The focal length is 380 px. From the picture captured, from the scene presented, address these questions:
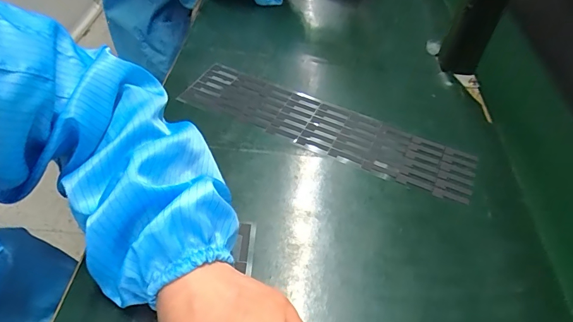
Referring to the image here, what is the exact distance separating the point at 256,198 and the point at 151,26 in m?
0.502

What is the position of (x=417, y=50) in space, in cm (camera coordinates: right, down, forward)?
(18.1, -15.3, 51.2)

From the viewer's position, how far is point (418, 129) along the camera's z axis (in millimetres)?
426

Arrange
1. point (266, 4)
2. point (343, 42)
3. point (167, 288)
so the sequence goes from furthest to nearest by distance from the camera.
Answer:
point (266, 4) > point (343, 42) > point (167, 288)

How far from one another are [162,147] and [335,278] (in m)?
0.171

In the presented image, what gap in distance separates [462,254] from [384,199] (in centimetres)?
8.4

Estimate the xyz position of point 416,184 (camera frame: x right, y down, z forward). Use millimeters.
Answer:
(131, 24, 370)

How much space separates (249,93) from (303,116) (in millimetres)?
72

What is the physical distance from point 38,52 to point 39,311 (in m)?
0.234

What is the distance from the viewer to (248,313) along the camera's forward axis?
219mm

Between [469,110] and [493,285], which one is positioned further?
[469,110]

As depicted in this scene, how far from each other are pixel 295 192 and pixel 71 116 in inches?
7.58

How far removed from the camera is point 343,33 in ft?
1.789

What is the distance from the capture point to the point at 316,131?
412mm

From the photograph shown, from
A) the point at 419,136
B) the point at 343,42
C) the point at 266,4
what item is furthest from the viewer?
the point at 266,4

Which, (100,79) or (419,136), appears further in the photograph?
(419,136)

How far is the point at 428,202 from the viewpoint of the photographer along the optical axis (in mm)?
357

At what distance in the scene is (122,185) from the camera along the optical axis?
0.248 metres

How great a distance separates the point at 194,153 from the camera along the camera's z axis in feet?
1.059

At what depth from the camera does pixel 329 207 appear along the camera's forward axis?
1.142ft

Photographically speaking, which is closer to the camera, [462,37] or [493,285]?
[493,285]

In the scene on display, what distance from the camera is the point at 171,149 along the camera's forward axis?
11.62 inches

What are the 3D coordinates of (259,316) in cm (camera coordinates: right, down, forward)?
(-1.5, 9.2, 22.0)
